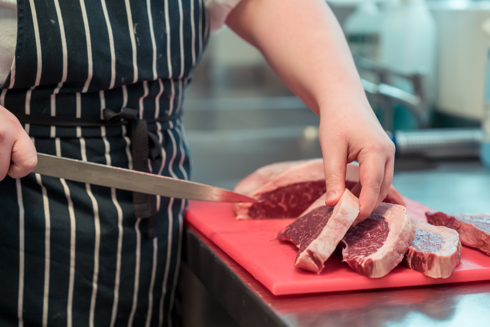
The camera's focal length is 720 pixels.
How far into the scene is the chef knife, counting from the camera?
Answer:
Estimated at 0.905m.
